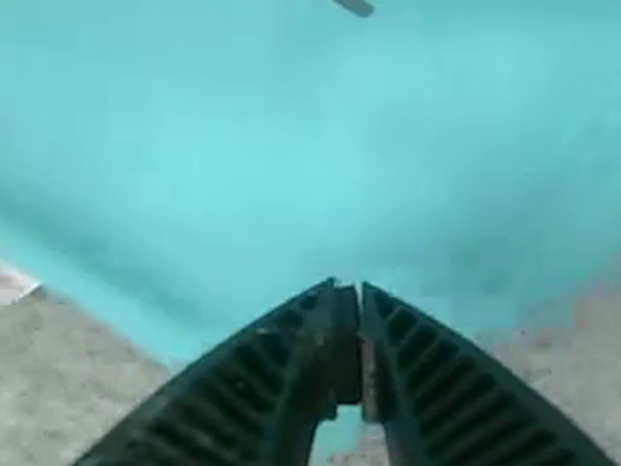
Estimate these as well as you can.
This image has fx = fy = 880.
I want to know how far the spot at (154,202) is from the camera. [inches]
Roughly 6.6 in

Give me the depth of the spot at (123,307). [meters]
Roughly 0.182 m

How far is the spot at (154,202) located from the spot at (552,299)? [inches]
Roughly 3.0 in

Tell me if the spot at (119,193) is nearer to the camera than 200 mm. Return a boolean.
True

